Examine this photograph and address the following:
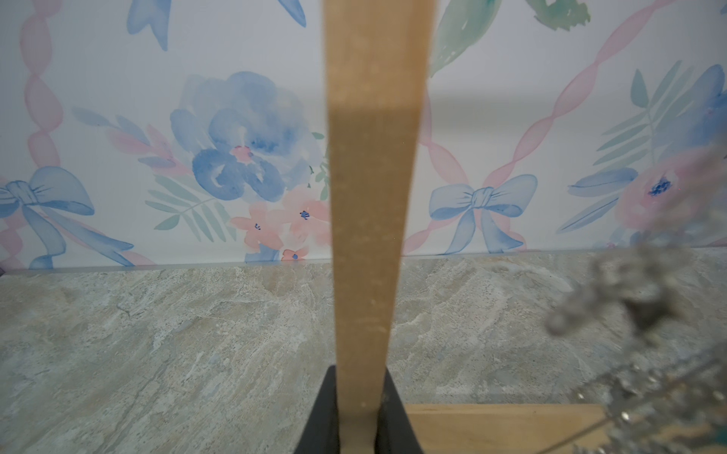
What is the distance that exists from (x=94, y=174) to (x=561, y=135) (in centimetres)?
54.9

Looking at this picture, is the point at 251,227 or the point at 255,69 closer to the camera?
the point at 255,69

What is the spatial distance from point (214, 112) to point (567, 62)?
0.370 m

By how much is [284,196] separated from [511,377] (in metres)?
0.305

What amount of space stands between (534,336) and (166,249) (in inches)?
18.61

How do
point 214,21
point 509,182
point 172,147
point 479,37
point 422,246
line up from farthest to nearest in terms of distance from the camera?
point 422,246
point 509,182
point 172,147
point 479,37
point 214,21

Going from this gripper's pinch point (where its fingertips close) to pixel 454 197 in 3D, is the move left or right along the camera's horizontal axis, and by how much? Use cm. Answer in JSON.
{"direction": "right", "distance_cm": 12.9}

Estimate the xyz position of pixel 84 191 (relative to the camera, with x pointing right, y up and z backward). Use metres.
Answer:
(-0.327, 0.045, -0.302)

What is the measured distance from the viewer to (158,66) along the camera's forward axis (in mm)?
240

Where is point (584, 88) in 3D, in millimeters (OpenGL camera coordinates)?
(247, 146, -278)

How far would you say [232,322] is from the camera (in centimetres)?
28.3

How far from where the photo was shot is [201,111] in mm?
264

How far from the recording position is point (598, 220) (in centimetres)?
37.6

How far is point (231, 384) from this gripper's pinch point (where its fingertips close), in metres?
0.200

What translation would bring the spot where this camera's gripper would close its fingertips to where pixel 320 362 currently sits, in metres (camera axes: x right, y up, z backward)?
(-0.037, -0.071, -0.155)

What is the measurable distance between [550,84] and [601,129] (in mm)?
94

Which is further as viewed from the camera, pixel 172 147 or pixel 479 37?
pixel 172 147

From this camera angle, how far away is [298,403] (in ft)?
0.731

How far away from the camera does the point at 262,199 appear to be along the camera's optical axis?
1.066 ft

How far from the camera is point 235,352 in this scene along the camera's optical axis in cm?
25.8

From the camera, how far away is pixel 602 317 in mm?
289

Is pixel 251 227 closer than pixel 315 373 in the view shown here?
No

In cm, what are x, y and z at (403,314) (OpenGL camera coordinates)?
(5.2, -9.1, -29.2)

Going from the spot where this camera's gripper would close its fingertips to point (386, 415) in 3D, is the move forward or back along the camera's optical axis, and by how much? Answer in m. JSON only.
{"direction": "back", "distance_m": 0.027}

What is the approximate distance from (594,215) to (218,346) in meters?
0.517

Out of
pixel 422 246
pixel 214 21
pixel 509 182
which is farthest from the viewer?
pixel 422 246

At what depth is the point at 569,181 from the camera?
0.338 m
